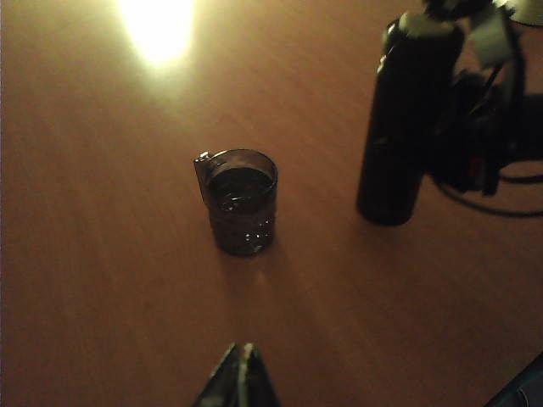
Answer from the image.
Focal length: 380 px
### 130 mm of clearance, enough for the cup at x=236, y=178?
yep

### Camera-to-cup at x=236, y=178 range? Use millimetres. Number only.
441

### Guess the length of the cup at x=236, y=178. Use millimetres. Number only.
120

